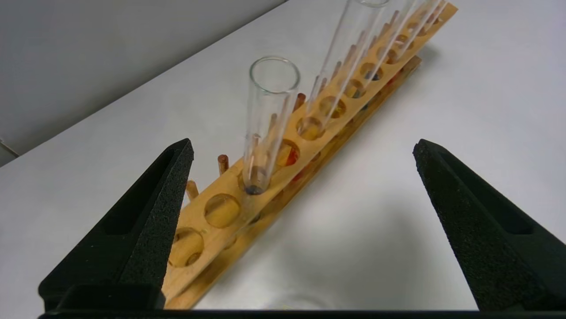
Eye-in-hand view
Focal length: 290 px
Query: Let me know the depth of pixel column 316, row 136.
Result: About 22.0cm.
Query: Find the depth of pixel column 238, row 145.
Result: About 30.6cm.
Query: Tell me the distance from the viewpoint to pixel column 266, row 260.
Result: About 25.1cm.
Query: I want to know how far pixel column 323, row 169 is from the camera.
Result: About 30.2cm.
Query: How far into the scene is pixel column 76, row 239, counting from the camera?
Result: About 24.5cm.
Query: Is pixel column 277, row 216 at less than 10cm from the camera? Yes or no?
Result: No.
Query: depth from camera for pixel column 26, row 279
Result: About 22.6cm.
